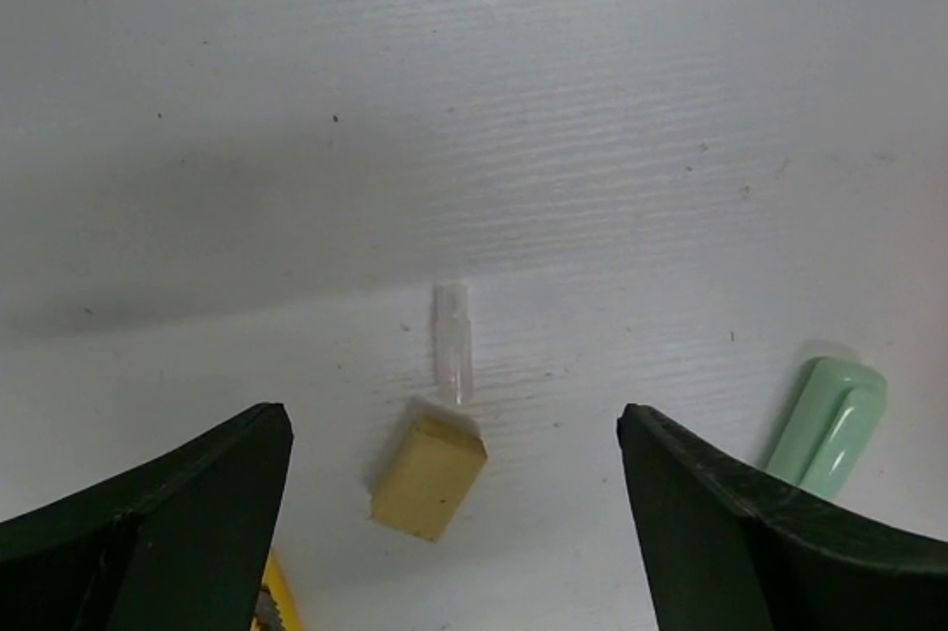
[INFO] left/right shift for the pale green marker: Right by 12 cm.
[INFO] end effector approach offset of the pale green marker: 3 cm.
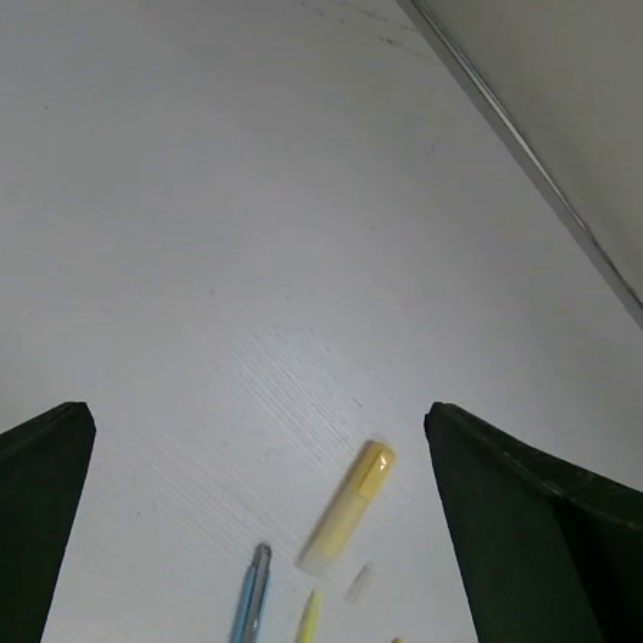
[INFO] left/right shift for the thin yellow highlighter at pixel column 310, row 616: Right by 3 cm.
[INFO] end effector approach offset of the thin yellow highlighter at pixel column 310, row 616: 4 cm.
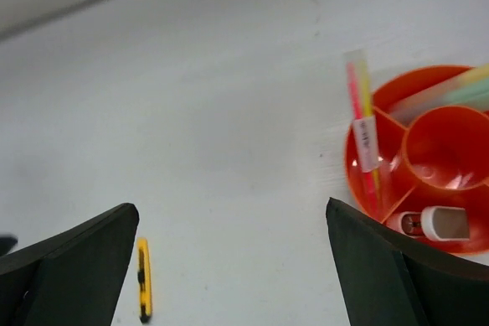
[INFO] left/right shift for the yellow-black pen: Left by 12 cm.
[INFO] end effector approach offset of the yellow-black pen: 8 cm.
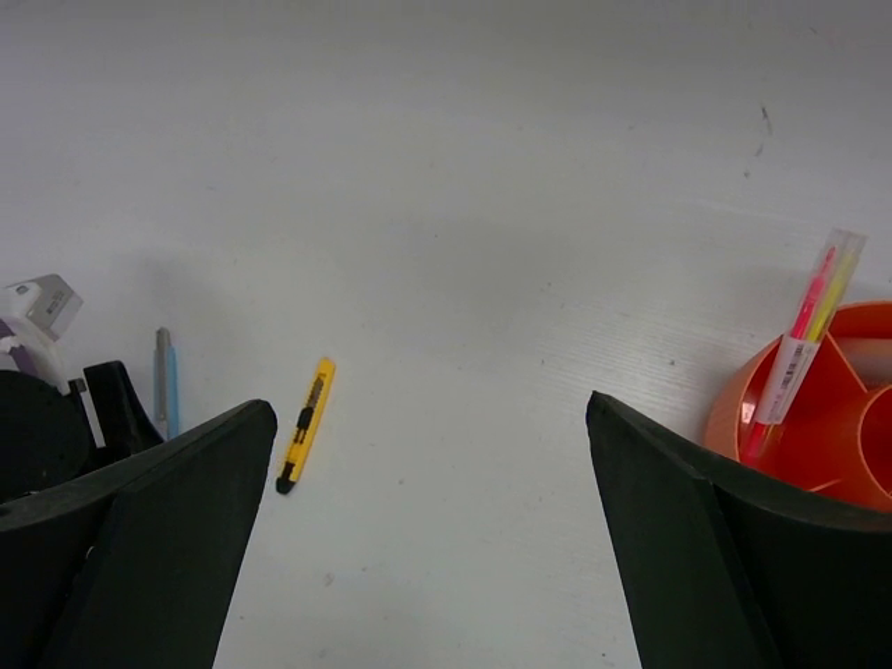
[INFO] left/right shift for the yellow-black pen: Left by 10 cm.
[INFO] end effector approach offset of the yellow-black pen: 14 cm.
